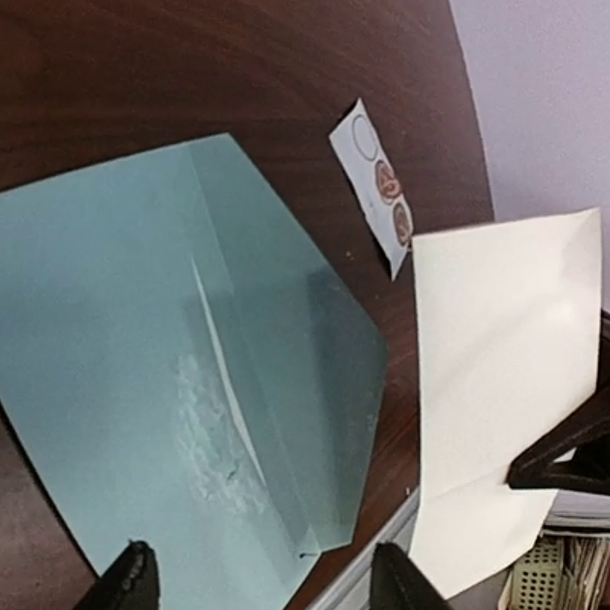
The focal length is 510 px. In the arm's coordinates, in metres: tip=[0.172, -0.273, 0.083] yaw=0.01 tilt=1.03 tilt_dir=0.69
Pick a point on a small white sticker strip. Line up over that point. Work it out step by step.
Small white sticker strip: pixel (355, 143)
Going straight down, the gripper lands at: (57, 495)
Gap right in the image ≈ 0.195 m
Gap up in the image ≈ 0.187 m
Image right, in the arm's axes = (cos(yaw), sin(yaw)) = (cos(0.01), sin(0.01)) = (1.000, 0.010)
Image up, in the arm's axes = (-sin(yaw), cos(yaw)) = (-0.010, 1.000)
Move = gap right × image right + gap up × image up = 0.195 × (1.000, 0.010) + 0.187 × (-0.010, 1.000) = (0.193, 0.189) m
Target = tip + move = (0.172, -0.273) + (0.193, 0.189) = (0.365, -0.084) m
Length of the move = √(0.193² + 0.189²) = 0.270 m
Lined up to begin with (within 0.02 m)? 0.270 ≥ 0.02, so no
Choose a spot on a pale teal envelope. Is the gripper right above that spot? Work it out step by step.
Pale teal envelope: pixel (182, 363)
Going straight down, the gripper lands at: (57, 495)
Gap right in the image ≈ 0.052 m
Gap up in the image ≈ 0.042 m
Image right, in the arm's axes = (cos(yaw), sin(yaw)) = (cos(0.01), sin(0.01)) = (1.000, 0.010)
Image up, in the arm's axes = (-sin(yaw), cos(yaw)) = (-0.010, 1.000)
Move = gap right × image right + gap up × image up = 0.052 × (1.000, 0.010) + 0.042 × (-0.010, 1.000) = (0.052, 0.043) m
Target = tip + move = (0.172, -0.273) + (0.052, 0.043) = (0.224, -0.230) m
Length of the move = √(0.052² + 0.043²) = 0.067 m
Lined up (within 0.02 m)? 0.067 ≥ 0.02, so no
